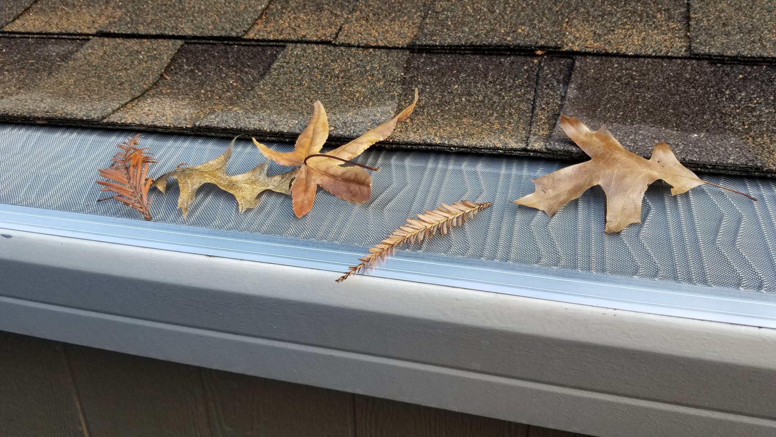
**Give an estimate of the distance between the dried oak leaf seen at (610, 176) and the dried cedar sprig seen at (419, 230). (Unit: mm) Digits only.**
138

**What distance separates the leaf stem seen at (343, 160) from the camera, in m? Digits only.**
0.52

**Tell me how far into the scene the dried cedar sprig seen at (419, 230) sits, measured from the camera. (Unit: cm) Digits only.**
47

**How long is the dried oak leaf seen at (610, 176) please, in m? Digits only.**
0.15

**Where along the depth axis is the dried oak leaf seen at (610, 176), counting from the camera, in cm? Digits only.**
49

